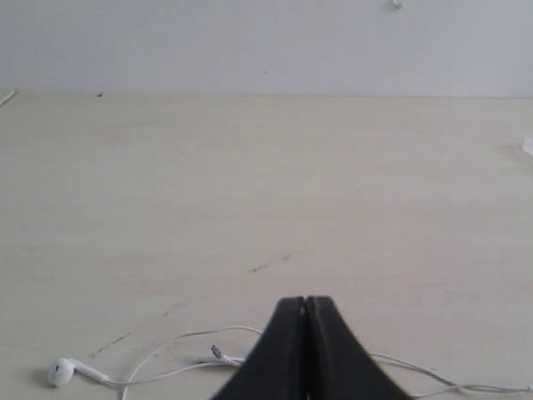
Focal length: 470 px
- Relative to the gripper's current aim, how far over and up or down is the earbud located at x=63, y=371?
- Translate 0.149 metres to the left and 0.128 metres down.
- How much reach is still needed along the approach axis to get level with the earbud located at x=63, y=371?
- The earbud located at x=63, y=371: 0.138 metres.
